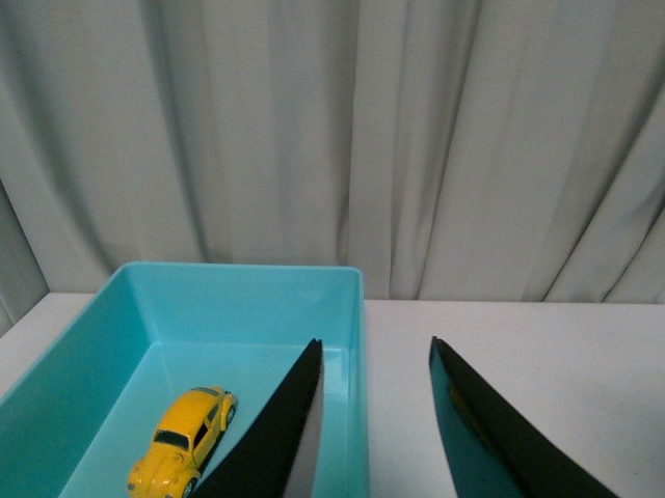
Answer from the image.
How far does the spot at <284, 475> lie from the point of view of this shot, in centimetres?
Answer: 6.1
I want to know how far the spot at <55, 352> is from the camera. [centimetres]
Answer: 31.9
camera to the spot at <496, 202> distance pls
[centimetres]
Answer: 44.1
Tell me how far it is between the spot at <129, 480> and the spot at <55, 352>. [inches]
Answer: 4.5
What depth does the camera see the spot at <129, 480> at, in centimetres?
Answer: 29.9
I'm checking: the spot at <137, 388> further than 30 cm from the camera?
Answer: Yes.
